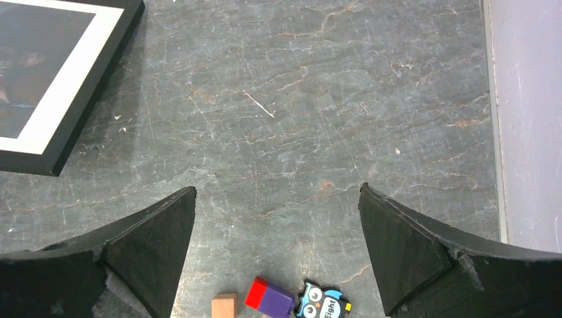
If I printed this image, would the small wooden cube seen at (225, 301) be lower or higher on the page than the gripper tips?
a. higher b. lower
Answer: b.
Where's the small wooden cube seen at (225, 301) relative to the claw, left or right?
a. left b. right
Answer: a.
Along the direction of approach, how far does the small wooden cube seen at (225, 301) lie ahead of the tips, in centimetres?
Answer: 1.2 cm.
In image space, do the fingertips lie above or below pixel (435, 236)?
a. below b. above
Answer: b.
